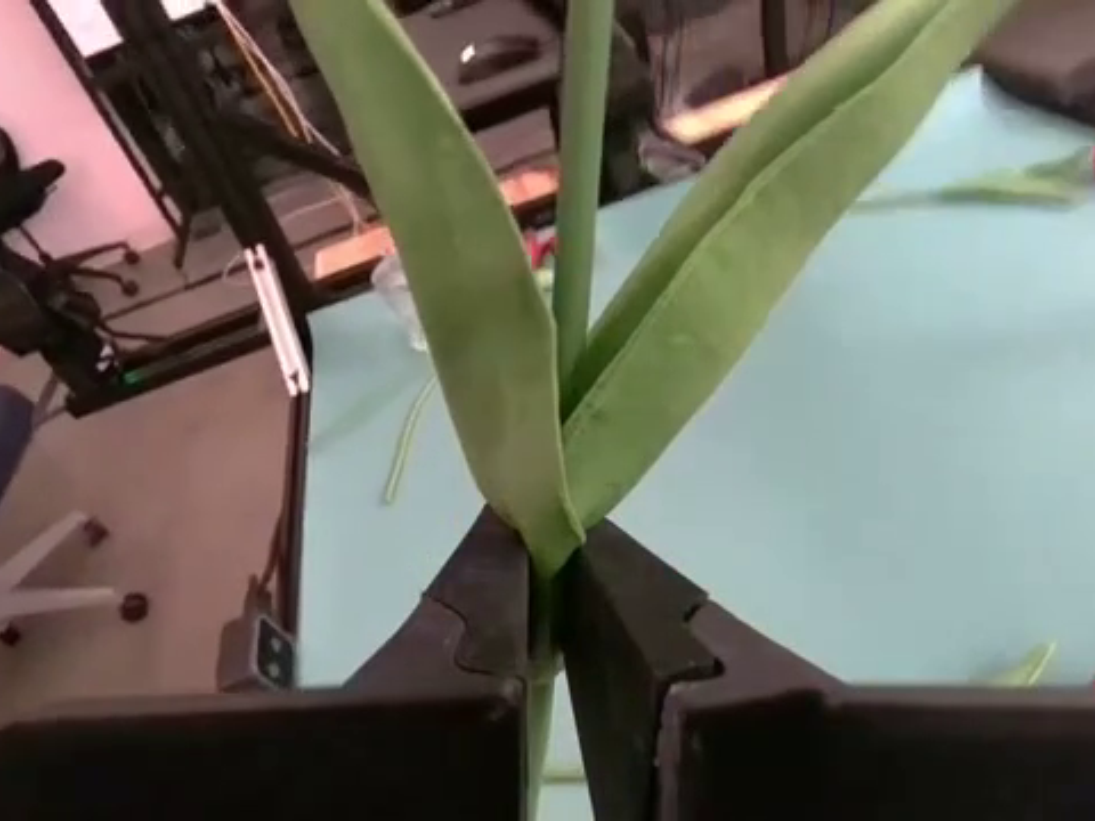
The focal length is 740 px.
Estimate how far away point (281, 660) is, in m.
0.45
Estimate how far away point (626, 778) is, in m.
0.07
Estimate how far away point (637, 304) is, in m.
0.10
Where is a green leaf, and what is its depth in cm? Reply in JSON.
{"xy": [434, 183], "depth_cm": 8.9}
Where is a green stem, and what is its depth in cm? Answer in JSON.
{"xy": [418, 407], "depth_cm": 62.8}
